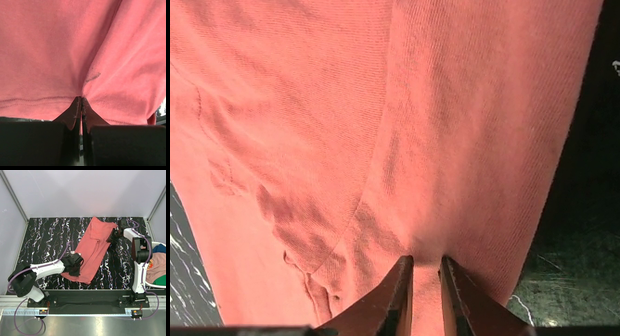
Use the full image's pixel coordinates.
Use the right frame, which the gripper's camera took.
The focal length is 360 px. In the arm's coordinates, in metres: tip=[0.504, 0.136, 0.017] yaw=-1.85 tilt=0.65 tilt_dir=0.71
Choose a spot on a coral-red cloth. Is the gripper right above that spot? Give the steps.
Coral-red cloth: at (454, 111)
Where the gripper would land: (426, 264)
Error right in the picture ≈ 0.012 m
Error up in the picture ≈ 0.064 m
Picture right, in the arm's axes = (cos(yaw), sin(yaw)) = (cos(-1.85), sin(-1.85)) = (-0.276, -0.961)
Picture up, in the arm's axes = (-sin(yaw), cos(yaw)) = (0.961, -0.276)
Move = error right × picture right + error up × picture up = 0.012 × (-0.276, -0.961) + 0.064 × (0.961, -0.276) = (0.058, -0.029) m
Goal = tip + move = (0.504, 0.136) + (0.058, -0.029) = (0.562, 0.107) m
Length of the move = √(0.058² + (-0.029)²) = 0.065 m
Lined up (within 0.02 m)? 0.065 ≥ 0.02, so no
